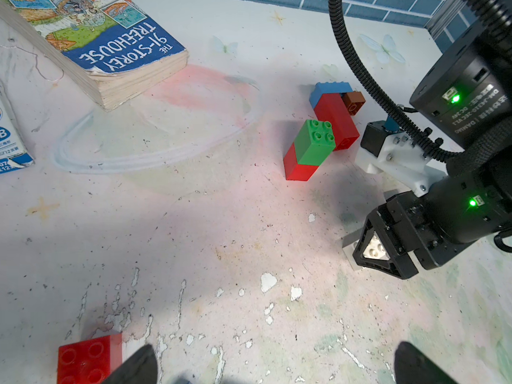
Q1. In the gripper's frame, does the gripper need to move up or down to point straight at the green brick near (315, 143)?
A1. up

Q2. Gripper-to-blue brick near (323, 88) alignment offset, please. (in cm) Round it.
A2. right by 7 cm, then up by 7 cm

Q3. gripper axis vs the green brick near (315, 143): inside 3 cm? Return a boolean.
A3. false

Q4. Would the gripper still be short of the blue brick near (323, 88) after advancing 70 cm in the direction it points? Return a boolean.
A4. false

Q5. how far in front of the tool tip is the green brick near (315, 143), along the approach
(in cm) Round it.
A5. 21 cm

